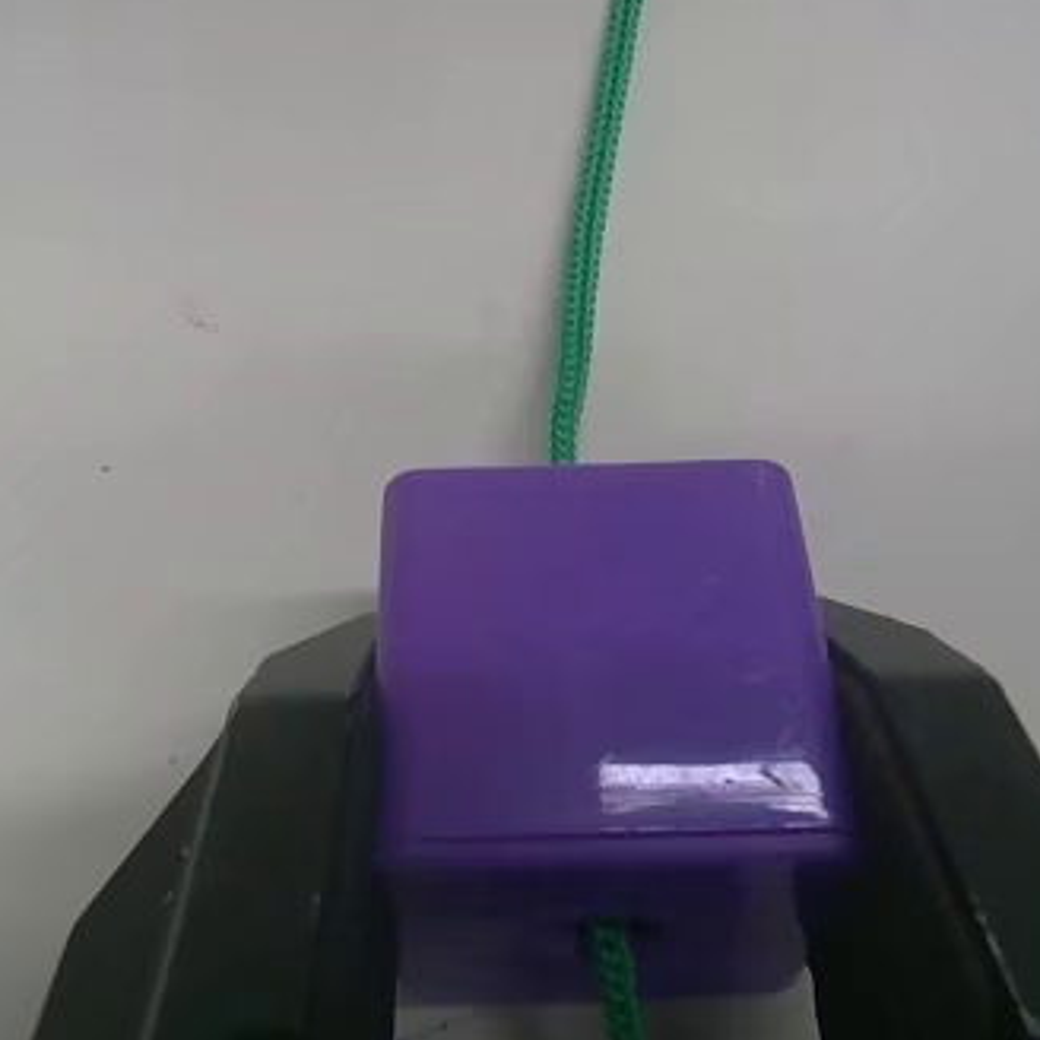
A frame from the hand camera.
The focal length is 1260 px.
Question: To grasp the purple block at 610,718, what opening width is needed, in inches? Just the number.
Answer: 1.1

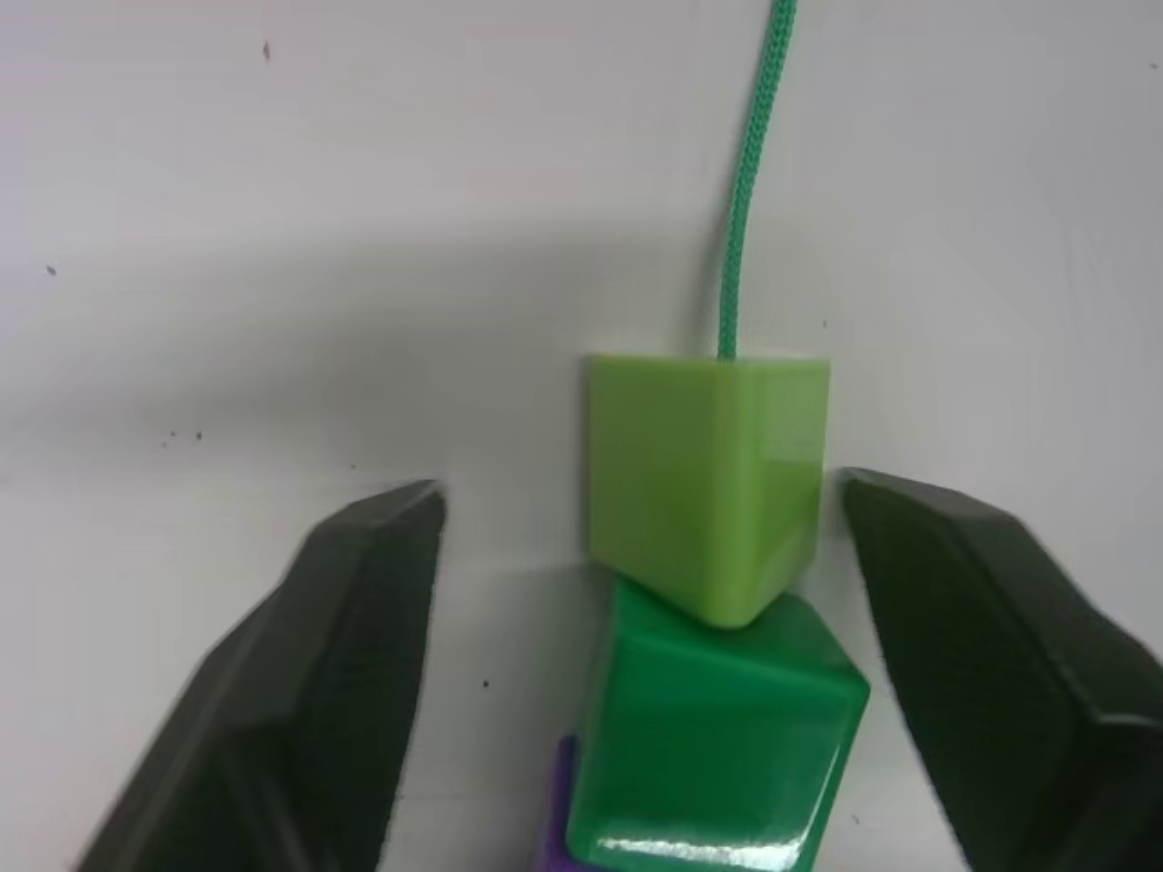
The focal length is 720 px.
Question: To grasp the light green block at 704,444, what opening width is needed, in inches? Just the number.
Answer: 1.2

